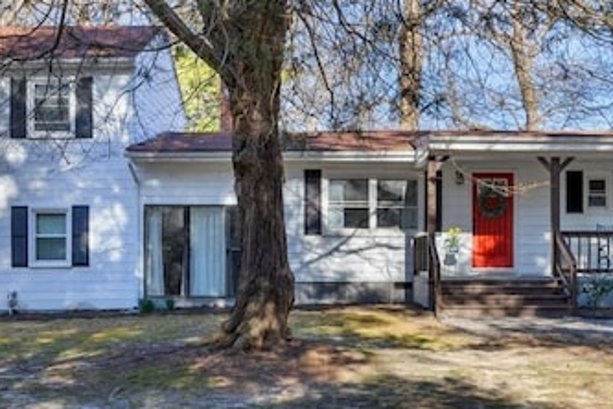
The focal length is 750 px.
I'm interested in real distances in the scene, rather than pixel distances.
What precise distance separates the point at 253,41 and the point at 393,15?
156 centimetres

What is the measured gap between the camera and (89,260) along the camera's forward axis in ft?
48.8

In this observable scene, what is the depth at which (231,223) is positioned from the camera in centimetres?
1525

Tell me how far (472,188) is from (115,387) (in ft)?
32.1

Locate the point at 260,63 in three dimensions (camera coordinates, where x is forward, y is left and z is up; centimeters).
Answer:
(630, 38, 115)

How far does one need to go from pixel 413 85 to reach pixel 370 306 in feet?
25.9

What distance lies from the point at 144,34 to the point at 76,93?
5.99 feet

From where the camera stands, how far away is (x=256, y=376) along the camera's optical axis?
7.49 meters

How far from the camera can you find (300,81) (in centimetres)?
726

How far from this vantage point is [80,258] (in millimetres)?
14862

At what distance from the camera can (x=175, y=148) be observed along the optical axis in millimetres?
15016

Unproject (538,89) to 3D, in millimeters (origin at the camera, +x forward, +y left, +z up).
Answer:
(9139, -2780, 1367)

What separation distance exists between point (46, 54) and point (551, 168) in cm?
941

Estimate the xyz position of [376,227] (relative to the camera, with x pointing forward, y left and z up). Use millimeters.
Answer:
(15360, -1430, -482)

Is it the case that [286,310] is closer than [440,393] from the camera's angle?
No

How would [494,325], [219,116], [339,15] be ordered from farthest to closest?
[219,116]
[494,325]
[339,15]

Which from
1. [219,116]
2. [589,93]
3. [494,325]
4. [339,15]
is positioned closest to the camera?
[339,15]

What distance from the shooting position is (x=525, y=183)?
15408 mm

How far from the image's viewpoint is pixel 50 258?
1499 cm

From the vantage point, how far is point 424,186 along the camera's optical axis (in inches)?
601

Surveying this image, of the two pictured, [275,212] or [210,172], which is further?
[210,172]

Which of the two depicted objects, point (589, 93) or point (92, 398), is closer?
point (92, 398)

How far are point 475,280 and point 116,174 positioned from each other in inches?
285
